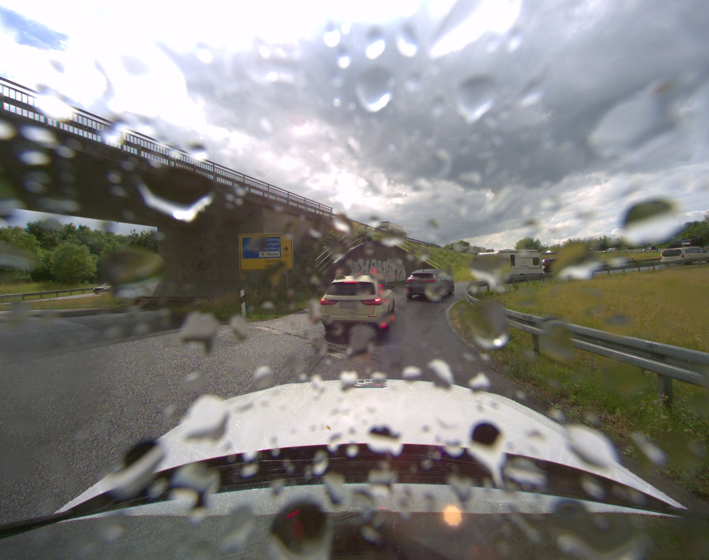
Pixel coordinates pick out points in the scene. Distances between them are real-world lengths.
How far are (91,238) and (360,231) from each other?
237 ft

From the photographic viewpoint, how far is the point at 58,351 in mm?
6136

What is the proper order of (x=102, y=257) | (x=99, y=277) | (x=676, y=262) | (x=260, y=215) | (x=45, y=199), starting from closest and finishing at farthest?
(x=45, y=199)
(x=260, y=215)
(x=676, y=262)
(x=99, y=277)
(x=102, y=257)

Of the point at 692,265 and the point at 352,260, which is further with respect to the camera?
the point at 692,265

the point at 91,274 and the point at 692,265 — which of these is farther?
the point at 91,274

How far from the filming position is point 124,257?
5550cm

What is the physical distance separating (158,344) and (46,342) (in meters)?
3.02

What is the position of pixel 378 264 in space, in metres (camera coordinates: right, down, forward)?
(1.99, -1.20, 22.57)

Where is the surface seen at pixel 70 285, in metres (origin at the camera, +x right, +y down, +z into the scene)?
(-44.75, 0.79, 45.38)

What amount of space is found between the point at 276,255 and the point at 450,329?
9.61 metres

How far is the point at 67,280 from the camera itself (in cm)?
4522

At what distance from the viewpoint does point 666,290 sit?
14.7 meters

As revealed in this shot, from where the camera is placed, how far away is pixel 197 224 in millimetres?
20565

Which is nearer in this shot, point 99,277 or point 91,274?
point 91,274

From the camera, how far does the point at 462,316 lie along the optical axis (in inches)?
318

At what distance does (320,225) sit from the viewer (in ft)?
83.6

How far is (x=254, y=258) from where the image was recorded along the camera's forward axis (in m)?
13.9

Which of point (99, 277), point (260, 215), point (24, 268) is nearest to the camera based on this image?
point (260, 215)

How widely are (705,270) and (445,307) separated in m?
25.4

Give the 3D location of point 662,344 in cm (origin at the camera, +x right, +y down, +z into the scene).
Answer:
(606, 125, 540)

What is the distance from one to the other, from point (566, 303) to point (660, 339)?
6173mm

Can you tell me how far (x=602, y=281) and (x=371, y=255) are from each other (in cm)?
1617

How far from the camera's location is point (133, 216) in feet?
57.7
